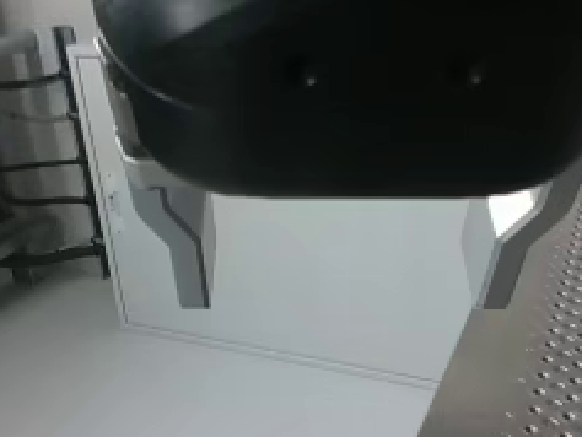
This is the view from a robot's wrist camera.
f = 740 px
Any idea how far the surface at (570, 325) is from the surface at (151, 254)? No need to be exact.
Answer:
1.3 meters
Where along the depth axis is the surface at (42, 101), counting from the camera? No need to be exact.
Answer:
2.0 meters
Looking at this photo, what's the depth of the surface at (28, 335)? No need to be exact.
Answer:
1.9 meters
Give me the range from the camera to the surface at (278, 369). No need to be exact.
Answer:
1.7 meters
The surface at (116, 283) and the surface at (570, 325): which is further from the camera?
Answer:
the surface at (116, 283)
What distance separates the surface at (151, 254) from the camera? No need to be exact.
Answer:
1.8 meters
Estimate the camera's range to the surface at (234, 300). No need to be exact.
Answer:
1.7 meters
